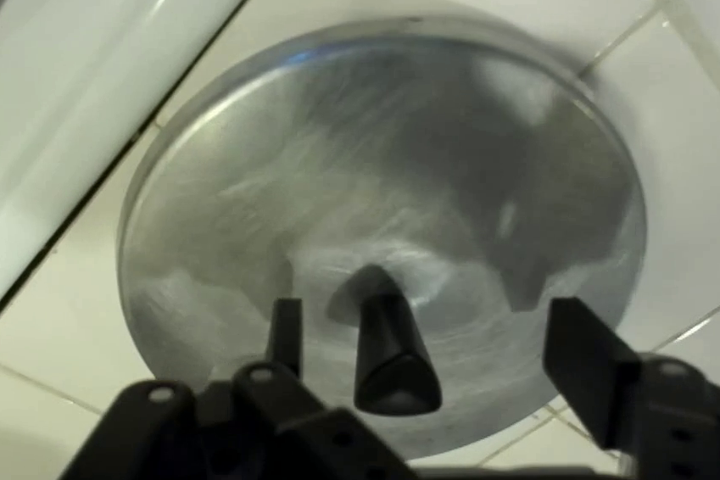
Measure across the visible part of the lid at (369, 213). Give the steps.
Physical size ≈ 14.3 cm
Opposite edges: (153, 143), (629, 298)
Size in pixels = √((629 − 153)² + (298 − 143)²) = 501 px
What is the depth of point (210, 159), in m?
0.156
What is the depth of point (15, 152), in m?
0.183
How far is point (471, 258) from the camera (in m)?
0.172
